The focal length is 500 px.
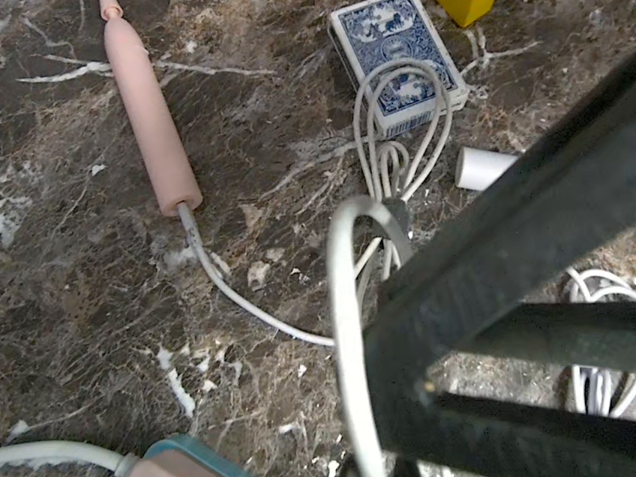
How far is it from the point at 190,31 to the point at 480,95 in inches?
8.31

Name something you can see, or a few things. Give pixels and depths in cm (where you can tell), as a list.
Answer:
- pink electric toothbrush (144, 97): 32.5 cm
- blue card deck (396, 66): 32.7 cm
- white cable (354, 316)

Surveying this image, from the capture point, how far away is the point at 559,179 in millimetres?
58

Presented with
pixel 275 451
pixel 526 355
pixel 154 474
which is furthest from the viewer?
pixel 275 451

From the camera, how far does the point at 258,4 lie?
0.366m

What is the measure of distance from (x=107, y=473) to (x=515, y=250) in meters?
0.284

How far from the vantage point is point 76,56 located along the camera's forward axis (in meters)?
0.357

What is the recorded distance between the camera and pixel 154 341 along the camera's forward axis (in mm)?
305

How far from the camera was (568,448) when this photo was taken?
6.8cm

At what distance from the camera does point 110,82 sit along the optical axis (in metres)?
0.350

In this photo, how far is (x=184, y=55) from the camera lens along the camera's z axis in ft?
1.166

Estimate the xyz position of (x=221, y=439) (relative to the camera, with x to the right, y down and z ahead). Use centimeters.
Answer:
(-5.0, 10.0, 29.0)

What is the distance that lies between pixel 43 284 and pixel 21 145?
0.294ft

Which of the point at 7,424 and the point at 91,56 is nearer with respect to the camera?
the point at 7,424

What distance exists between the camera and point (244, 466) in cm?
28.6

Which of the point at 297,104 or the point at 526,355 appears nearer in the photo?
the point at 526,355

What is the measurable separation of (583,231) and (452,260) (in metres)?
0.019

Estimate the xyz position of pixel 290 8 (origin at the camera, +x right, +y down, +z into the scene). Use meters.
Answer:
(-0.019, -0.160, 0.364)
